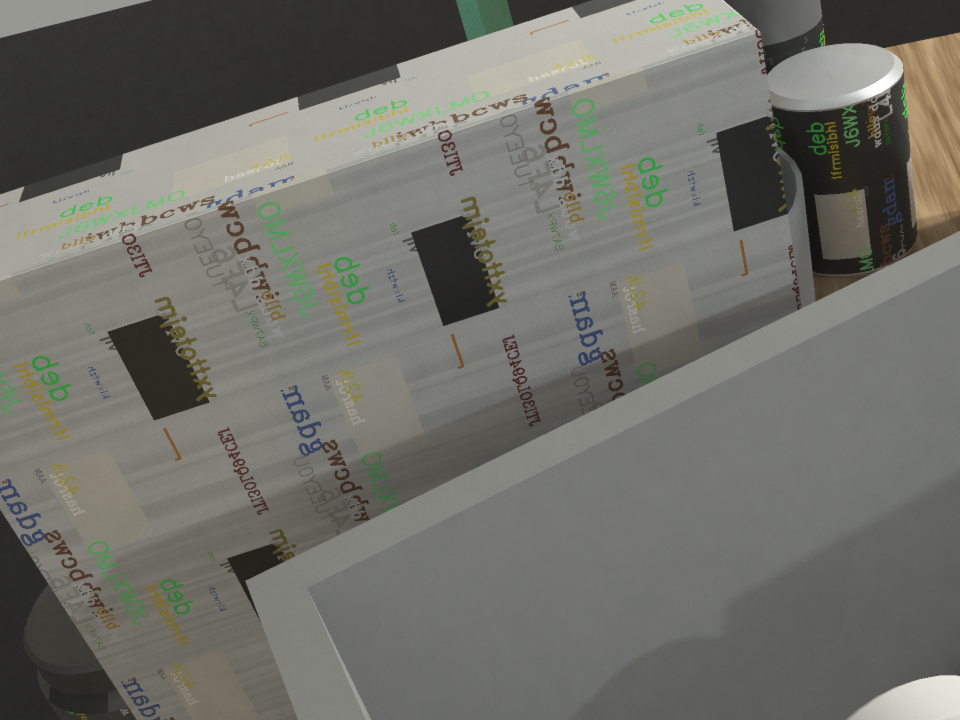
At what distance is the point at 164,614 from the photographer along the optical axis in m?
0.354

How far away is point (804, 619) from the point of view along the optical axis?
33.9cm

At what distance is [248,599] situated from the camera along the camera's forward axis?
0.356m

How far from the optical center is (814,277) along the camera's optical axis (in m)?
0.704

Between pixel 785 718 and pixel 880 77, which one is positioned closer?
pixel 785 718

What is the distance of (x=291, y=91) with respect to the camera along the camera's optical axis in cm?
383.1

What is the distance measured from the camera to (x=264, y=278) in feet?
0.998

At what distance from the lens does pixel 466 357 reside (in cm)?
32.6

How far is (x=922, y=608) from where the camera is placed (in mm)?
357

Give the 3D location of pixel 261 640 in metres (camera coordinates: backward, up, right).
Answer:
(-0.365, -0.082, -0.064)

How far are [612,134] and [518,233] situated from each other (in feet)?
0.109

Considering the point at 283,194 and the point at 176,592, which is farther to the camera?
the point at 176,592

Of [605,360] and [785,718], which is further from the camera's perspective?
[785,718]

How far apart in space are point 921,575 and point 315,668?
0.186 meters

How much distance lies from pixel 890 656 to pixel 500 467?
0.493 ft

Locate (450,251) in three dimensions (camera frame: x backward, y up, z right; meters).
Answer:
(-0.309, 0.027, -0.007)

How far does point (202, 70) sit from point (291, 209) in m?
4.155
